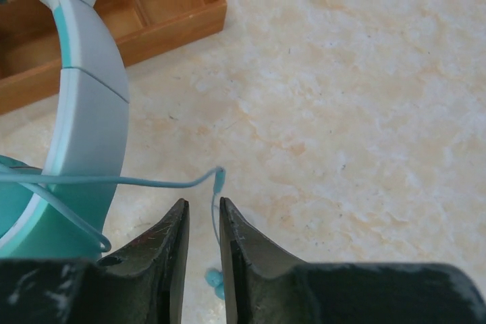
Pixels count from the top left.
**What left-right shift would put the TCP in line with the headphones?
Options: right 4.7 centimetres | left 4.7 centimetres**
left 4.7 centimetres

